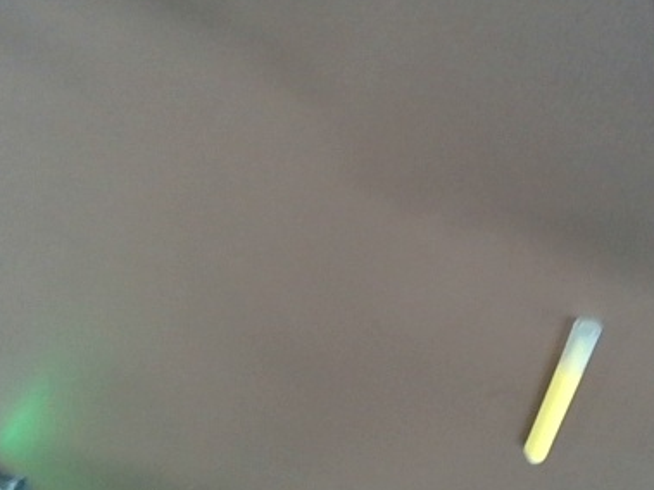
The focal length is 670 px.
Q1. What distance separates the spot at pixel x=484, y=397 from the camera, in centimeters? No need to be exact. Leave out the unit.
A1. 41

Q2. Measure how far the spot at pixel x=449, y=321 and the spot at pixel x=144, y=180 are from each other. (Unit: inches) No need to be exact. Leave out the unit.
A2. 7

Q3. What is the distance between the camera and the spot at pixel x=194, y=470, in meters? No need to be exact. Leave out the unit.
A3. 0.53

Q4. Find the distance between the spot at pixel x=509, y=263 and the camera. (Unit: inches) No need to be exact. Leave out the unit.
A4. 13

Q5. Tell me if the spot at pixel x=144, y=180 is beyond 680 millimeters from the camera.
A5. No.

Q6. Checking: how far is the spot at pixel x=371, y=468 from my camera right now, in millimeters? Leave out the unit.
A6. 487

